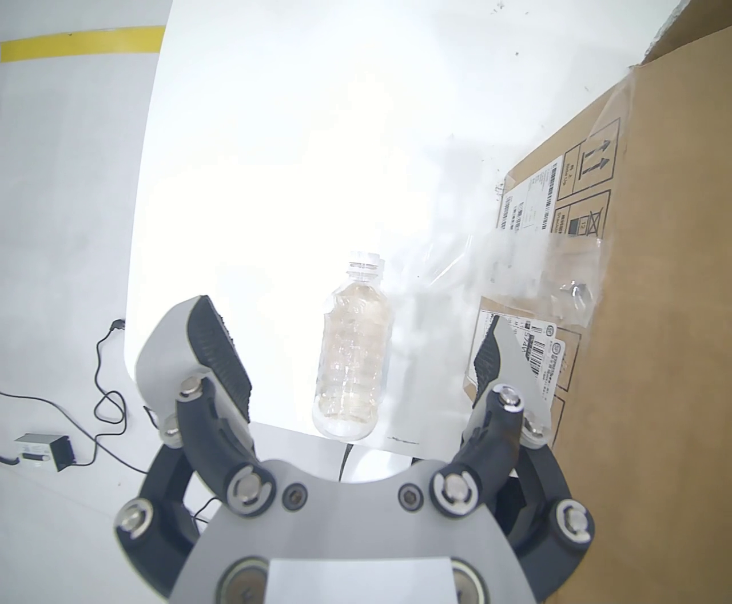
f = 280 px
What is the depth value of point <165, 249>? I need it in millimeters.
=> Roughly 282 mm
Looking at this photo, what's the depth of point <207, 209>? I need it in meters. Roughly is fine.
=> Roughly 0.27 m
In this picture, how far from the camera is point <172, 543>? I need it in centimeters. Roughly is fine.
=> Roughly 6 cm
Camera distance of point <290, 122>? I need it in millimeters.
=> Roughly 251 mm
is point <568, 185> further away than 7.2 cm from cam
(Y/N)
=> Y
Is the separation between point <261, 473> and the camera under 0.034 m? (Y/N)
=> N
